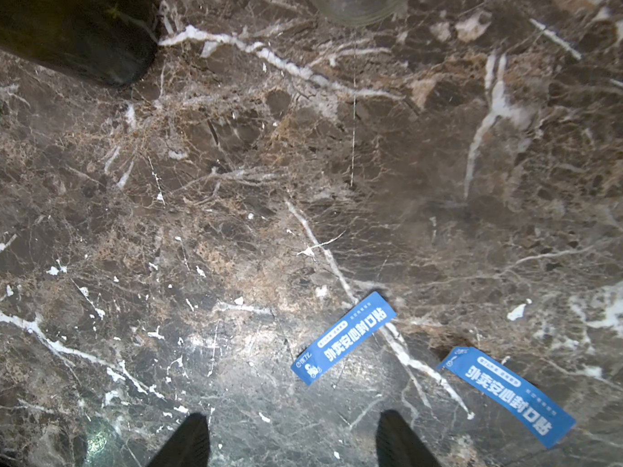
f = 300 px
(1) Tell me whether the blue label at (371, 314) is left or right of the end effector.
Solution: Right.
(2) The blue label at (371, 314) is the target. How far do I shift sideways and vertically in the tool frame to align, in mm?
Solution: Right by 49 millimetres / down by 31 millimetres.
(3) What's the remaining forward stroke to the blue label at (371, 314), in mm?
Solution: 97 millimetres.
